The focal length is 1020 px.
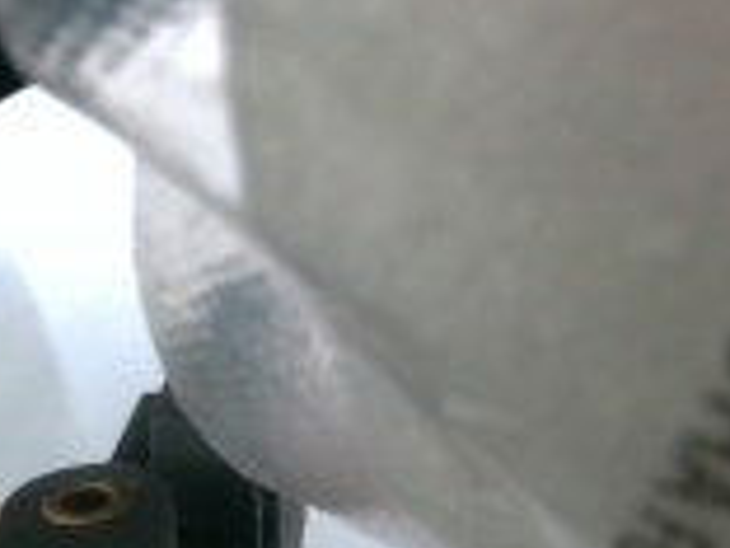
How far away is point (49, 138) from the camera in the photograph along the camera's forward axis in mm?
360

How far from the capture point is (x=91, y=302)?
311mm

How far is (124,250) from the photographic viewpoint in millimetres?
319

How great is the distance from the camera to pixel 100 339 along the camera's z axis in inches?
11.83
